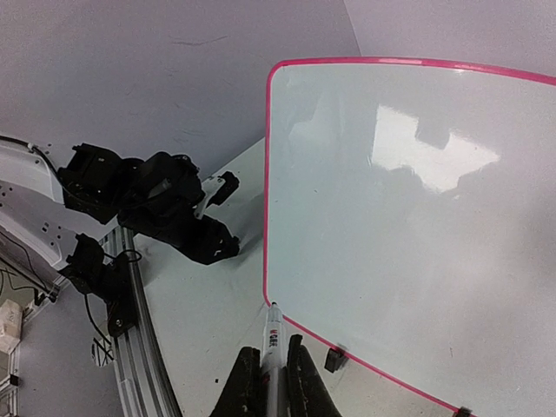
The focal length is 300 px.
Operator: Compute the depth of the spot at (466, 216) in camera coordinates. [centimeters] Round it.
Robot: The camera is 19 centimeters from the spot at (466, 216).
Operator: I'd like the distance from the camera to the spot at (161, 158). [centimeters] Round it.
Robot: Close to 33 centimeters.
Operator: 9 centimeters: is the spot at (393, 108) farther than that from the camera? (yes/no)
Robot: yes
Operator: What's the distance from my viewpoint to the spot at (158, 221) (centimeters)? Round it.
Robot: The spot at (158, 221) sits about 36 centimeters away.
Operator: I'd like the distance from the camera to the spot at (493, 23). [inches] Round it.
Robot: 13 inches or so.
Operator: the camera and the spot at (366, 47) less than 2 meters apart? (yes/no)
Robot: yes
